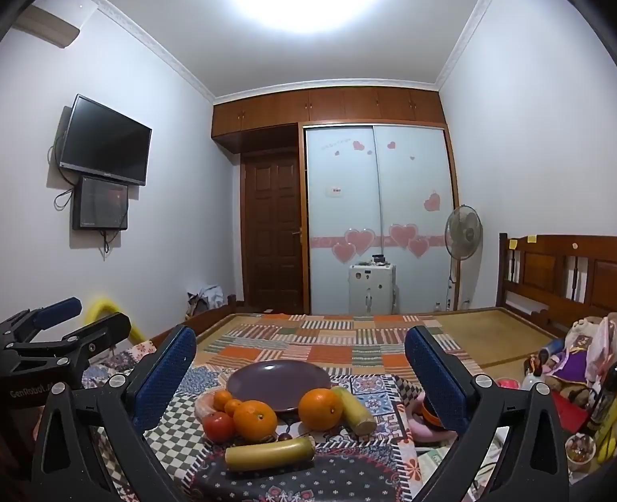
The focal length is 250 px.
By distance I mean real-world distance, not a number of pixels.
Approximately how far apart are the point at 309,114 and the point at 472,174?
5.497 ft

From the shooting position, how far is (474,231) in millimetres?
1627

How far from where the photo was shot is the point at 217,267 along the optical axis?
2639 mm

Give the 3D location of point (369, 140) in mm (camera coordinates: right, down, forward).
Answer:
(614, -1095, 2237)

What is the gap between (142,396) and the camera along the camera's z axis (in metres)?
0.06

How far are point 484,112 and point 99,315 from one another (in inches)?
115.35

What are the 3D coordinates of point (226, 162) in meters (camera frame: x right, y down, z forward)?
(-1.021, -1.115, 2.868)

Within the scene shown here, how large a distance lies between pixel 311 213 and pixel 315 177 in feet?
1.17

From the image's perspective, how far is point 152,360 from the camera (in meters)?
0.07

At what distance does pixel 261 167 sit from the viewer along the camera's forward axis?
302.0cm

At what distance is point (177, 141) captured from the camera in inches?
72.17

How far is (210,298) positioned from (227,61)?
222.8 cm

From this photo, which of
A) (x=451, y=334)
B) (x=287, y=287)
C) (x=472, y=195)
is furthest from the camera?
(x=287, y=287)

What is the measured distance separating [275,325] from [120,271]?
106.3 cm

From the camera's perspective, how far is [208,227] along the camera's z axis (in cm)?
244.9

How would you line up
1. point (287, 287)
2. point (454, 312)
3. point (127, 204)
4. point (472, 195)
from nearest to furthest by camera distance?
point (127, 204) < point (454, 312) < point (472, 195) < point (287, 287)

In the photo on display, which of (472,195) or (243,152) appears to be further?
(243,152)

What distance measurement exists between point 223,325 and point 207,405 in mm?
1089

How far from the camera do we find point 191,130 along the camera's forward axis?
204.3 centimetres

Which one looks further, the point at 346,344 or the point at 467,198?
the point at 467,198

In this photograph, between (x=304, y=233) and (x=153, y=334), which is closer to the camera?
(x=153, y=334)

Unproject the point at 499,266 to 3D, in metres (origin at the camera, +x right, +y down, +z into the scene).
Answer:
(1.349, 0.091, 1.360)

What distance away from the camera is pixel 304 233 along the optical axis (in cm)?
230.9
